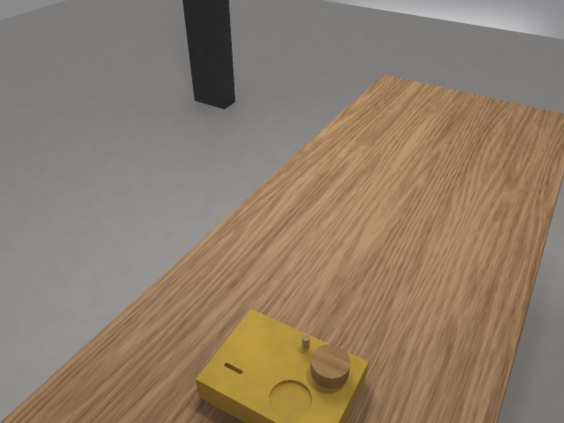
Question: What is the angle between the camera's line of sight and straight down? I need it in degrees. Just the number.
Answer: 52

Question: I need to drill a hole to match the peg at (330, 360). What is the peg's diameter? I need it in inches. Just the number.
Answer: 1.9

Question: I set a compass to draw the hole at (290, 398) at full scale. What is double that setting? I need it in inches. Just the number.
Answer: 2.0

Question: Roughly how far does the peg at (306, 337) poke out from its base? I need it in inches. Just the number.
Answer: 0.8

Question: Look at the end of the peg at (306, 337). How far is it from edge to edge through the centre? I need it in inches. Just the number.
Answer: 0.4

